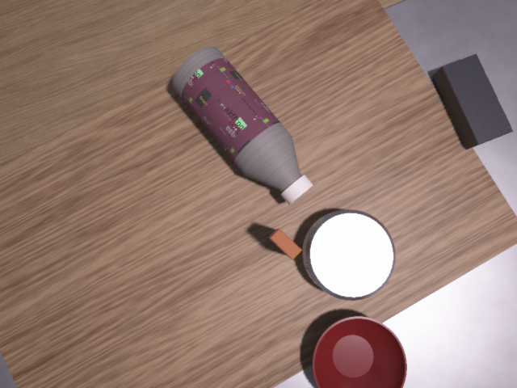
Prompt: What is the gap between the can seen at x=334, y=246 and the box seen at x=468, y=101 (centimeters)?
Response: 12.8 centimeters.

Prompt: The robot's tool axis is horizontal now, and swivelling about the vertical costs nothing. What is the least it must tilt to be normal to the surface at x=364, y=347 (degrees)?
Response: 89°.

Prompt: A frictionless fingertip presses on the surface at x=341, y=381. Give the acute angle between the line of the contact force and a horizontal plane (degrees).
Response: 49°.

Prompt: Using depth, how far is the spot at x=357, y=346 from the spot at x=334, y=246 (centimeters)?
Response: 10.7 centimeters.

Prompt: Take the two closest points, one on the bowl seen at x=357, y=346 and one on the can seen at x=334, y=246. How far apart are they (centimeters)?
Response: 1.5 centimeters.

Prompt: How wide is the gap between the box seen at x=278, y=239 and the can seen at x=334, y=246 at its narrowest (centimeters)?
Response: 0.8 centimeters.

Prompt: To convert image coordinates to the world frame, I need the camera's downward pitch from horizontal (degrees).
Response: 84°.

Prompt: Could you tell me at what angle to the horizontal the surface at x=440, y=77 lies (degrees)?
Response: 90°.

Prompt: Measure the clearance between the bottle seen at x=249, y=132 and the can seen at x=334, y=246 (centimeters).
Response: 3.0 centimeters.

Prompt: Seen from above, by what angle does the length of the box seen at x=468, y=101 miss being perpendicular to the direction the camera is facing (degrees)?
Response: 69°.

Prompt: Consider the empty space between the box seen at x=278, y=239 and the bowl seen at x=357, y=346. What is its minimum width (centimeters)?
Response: 7.4 centimeters.

